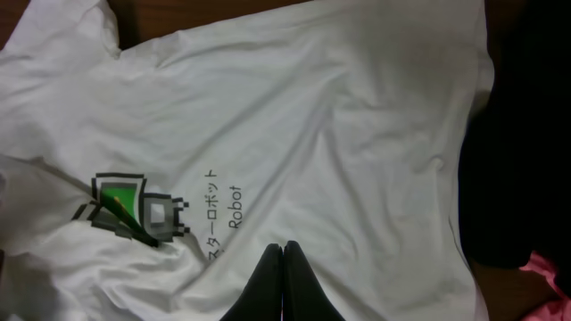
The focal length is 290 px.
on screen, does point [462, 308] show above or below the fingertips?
below
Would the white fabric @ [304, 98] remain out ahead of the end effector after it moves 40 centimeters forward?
nope
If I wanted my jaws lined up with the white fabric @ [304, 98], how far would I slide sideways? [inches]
0.9 inches right
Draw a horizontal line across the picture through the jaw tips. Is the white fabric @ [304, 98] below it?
nope
